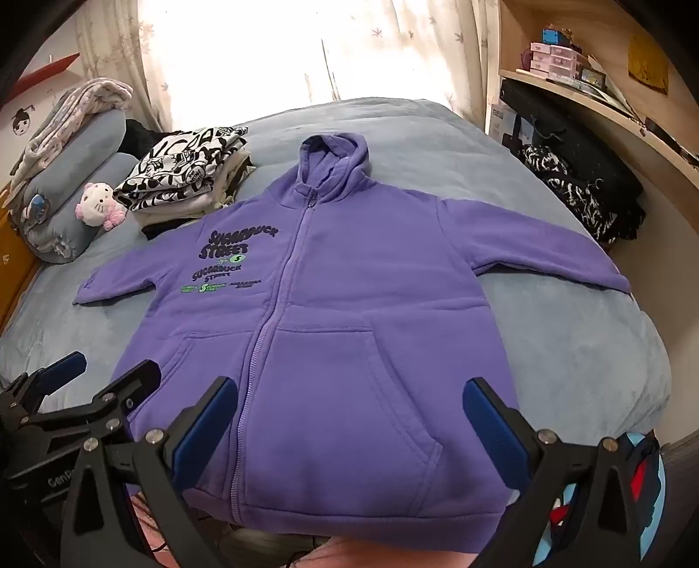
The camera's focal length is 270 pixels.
1. Hey, which is nearer the camera, pixel <530, 309> or pixel <391, 235>? Reply in plain English.
In this photo, of pixel <530, 309> and pixel <391, 235>, the one closer to the camera is pixel <530, 309>.
2. When you look at this picture and think about how far things are from the camera, which would you say is nearer, pixel <555, 286> or pixel <494, 239>? Reply in plain English.
Of pixel <494, 239> and pixel <555, 286>, the one nearer the lens is pixel <555, 286>.
3. ok so pixel <276, 486> and pixel <512, 364>, which one is further away from the camera in this shot
Reply in plain English.
Of pixel <276, 486> and pixel <512, 364>, the more remote from the camera is pixel <512, 364>.
4. Estimate the camera's range to pixel <161, 201>. Reply in plain English.
Pixel <161, 201> is at a depth of 46.5 centimetres.
